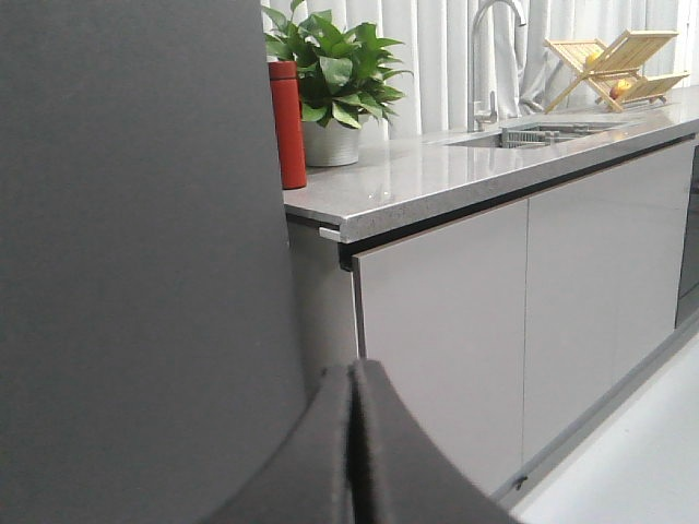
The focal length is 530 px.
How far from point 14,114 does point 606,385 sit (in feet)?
5.110

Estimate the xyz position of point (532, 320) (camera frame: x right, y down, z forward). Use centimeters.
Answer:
(39.0, 15.2, 117.1)

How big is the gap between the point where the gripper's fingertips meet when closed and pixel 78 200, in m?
0.541

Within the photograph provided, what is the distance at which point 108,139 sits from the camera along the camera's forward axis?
0.576 metres

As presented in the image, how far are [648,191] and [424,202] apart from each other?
93.1 cm

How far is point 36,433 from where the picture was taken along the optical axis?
0.578 metres

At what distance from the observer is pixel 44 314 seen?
561mm

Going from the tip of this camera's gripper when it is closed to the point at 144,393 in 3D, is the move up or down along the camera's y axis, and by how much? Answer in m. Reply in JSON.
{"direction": "down", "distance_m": 0.142}

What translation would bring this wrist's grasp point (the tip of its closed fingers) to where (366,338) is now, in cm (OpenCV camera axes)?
(1.9, 10.9, 73.3)

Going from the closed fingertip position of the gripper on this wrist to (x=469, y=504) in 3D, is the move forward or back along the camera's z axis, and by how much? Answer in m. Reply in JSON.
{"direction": "back", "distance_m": 0.051}

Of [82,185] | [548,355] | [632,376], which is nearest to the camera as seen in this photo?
[82,185]

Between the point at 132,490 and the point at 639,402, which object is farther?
the point at 639,402

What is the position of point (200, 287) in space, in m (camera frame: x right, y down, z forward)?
(-0.196, 0.047, 0.683)

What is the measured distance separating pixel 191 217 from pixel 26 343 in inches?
8.60

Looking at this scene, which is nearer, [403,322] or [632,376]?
[403,322]

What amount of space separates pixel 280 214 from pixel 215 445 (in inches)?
13.09

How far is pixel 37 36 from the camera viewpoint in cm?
51.4

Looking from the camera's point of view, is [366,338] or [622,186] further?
[622,186]

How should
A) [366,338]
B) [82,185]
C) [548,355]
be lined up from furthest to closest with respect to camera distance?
[548,355] → [366,338] → [82,185]

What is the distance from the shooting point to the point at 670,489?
136.5cm

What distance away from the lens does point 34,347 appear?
560 mm

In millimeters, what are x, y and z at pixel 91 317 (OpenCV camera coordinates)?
(-290, 73, 595)

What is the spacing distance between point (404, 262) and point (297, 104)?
33.9 centimetres

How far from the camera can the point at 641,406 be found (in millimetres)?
1657

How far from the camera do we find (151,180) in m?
0.615

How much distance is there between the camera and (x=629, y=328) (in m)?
1.581

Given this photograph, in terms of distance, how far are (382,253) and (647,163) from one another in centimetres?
98.5
